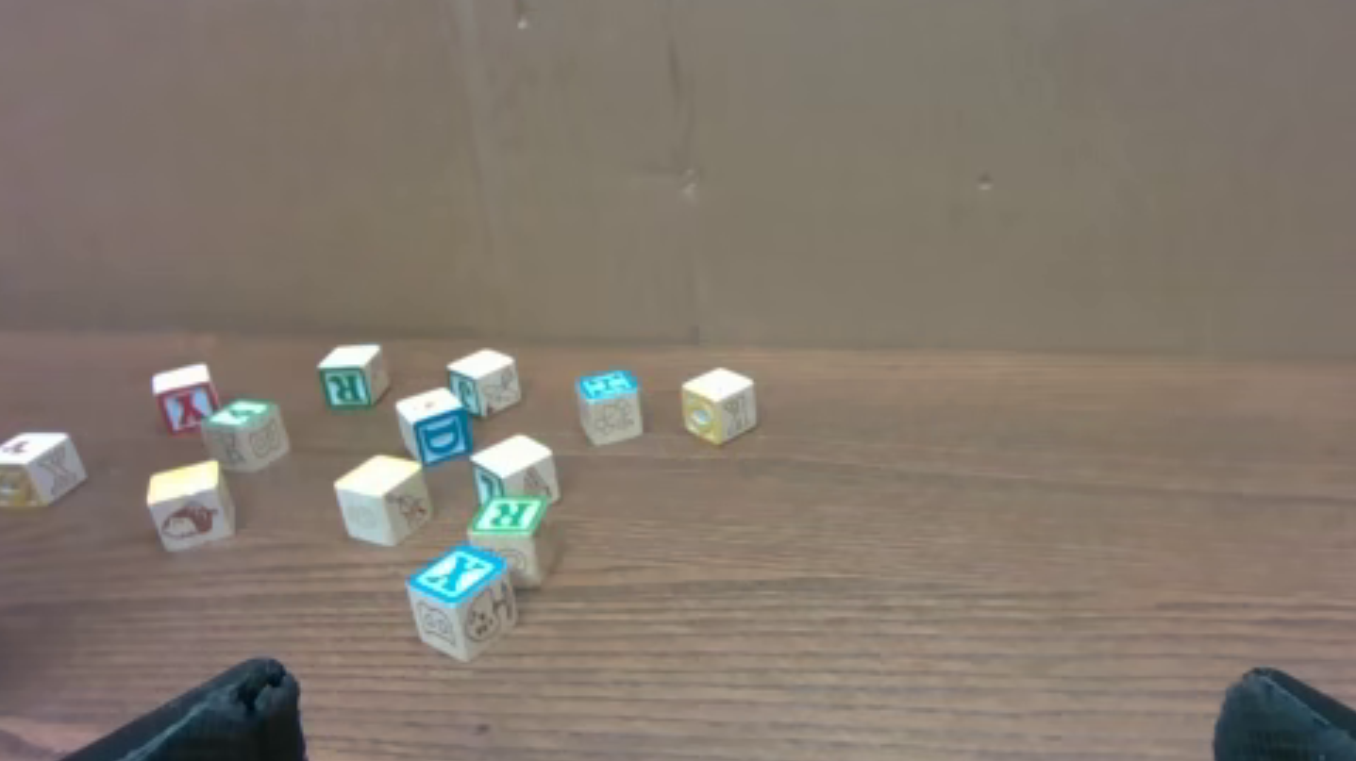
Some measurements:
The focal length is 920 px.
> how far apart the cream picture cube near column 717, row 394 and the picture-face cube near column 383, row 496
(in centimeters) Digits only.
17.9
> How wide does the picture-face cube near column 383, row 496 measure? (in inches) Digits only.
1.6
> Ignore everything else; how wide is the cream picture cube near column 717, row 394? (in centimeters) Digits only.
4.0
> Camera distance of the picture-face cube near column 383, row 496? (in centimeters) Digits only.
43.3
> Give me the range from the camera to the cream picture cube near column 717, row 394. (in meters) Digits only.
0.514
